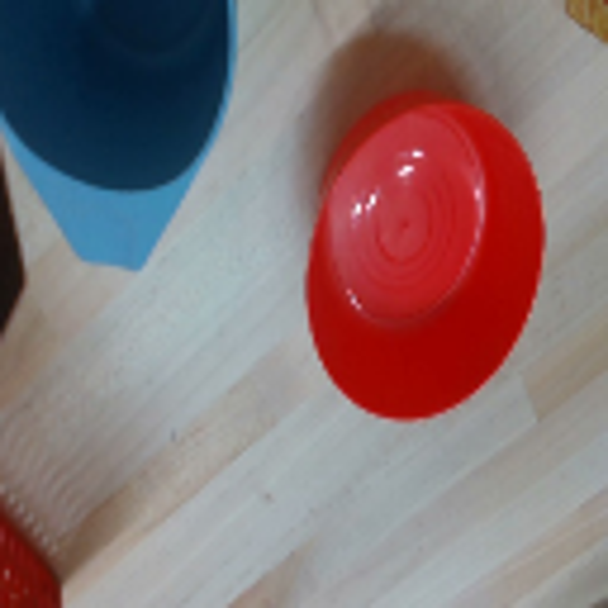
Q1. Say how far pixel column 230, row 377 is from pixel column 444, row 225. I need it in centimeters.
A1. Close to 13.7 cm.

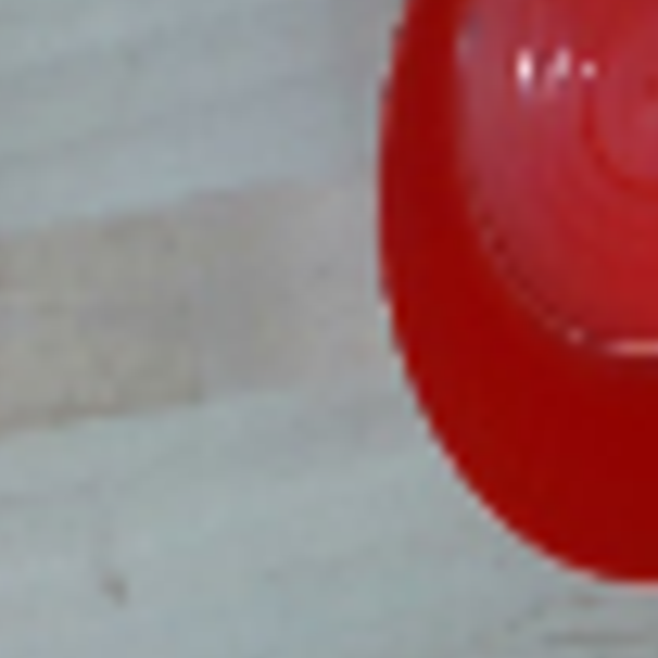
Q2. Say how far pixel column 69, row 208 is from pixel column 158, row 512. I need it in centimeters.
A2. Close to 5.8 cm.

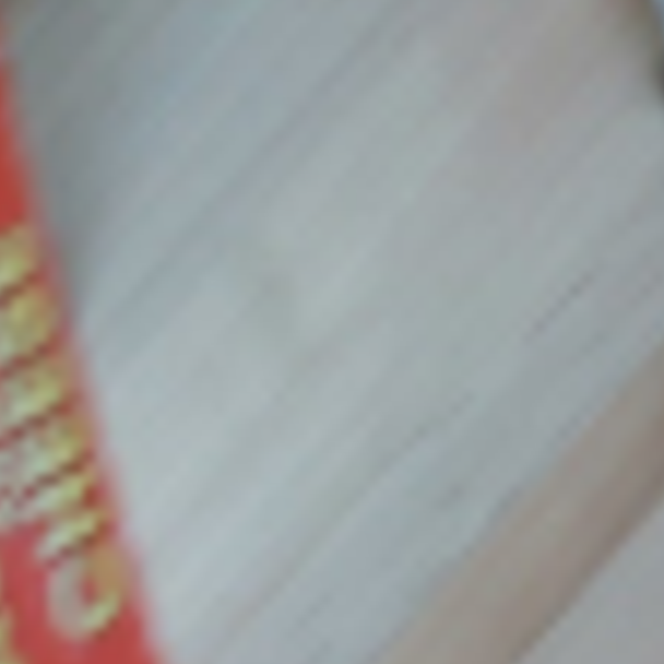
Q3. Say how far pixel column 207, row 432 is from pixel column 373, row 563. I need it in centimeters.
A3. Close to 6.2 cm.

